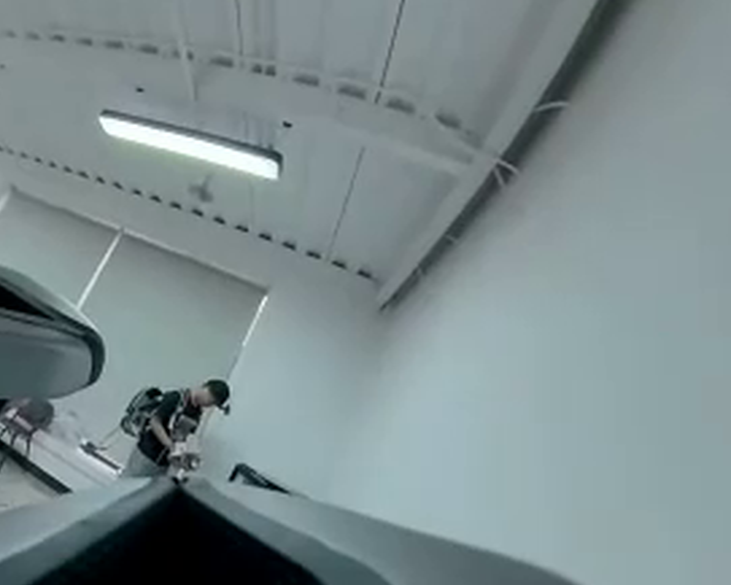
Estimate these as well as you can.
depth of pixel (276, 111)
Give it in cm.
Depth: 177.8 centimetres.

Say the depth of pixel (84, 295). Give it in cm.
I'd say 300.5 centimetres.

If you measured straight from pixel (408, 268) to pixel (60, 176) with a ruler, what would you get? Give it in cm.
They're about 336.1 centimetres apart.

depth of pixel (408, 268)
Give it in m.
Its depth is about 2.699 metres.

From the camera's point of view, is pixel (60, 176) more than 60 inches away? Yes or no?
yes

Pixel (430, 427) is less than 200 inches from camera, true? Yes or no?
yes

